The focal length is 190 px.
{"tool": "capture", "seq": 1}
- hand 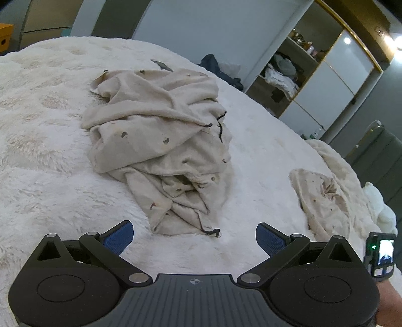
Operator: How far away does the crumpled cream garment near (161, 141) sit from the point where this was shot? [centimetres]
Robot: 22 cm.
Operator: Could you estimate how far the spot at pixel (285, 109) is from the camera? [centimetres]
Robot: 154 cm.
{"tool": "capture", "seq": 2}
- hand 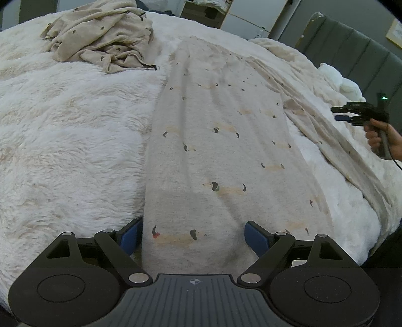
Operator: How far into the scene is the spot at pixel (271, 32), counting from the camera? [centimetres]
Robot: 154 cm.
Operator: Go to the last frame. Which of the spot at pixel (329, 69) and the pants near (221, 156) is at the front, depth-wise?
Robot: The pants near (221, 156).
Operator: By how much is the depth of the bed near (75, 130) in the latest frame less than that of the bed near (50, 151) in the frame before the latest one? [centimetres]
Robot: 3 cm.
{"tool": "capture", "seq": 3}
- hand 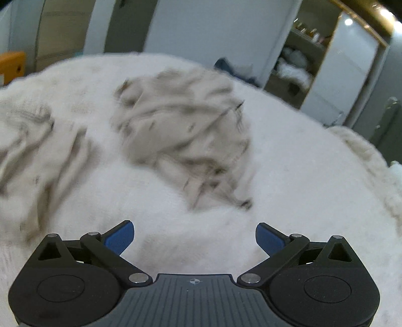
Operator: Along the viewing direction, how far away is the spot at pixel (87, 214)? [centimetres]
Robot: 18 cm.
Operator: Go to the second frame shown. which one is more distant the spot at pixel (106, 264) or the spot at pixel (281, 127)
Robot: The spot at pixel (281, 127).
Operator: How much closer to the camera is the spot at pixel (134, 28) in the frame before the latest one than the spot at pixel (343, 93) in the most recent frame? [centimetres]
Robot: 119 cm.
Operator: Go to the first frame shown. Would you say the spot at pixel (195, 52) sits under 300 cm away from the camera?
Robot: Yes.
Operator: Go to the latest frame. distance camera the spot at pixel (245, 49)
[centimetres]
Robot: 191 cm.
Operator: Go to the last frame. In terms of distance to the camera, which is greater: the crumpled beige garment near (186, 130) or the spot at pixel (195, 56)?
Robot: The spot at pixel (195, 56).
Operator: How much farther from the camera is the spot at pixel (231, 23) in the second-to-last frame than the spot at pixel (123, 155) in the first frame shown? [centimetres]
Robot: 131 cm.
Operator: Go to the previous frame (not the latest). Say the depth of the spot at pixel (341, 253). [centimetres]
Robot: 6 cm.
